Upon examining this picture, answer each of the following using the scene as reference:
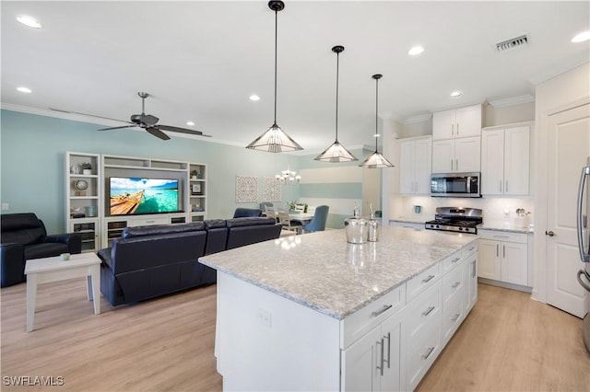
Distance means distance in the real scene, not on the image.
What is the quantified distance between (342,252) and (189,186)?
17.5ft

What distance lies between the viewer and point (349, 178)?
848 centimetres

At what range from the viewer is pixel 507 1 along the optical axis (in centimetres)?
196

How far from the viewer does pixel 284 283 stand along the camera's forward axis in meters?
1.38

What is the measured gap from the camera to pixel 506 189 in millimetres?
3896

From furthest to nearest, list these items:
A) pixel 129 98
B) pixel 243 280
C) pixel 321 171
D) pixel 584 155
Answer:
pixel 321 171 > pixel 129 98 > pixel 584 155 > pixel 243 280

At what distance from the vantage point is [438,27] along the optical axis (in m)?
2.25

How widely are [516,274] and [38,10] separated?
19.4 ft

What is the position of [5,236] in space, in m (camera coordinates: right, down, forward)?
(-4.36, 0.60, 3.98)

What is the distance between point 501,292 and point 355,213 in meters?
2.83

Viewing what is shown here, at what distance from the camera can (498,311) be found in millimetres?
3045

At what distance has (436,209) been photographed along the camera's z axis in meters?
4.70

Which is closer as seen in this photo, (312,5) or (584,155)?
(312,5)

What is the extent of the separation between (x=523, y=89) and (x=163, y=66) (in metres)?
4.66

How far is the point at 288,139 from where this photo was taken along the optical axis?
89.2 inches

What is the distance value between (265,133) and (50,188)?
4.98 metres

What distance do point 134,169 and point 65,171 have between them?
1.20m

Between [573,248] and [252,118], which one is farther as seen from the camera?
[252,118]

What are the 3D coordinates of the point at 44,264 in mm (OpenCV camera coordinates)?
(-2575, 706, 2723)

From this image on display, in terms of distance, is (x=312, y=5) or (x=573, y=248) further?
(x=573, y=248)

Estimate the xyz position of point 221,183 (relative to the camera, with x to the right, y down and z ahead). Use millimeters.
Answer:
(-2029, -345, 7328)

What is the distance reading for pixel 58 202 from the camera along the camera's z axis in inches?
194

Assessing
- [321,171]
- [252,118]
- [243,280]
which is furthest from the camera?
[321,171]
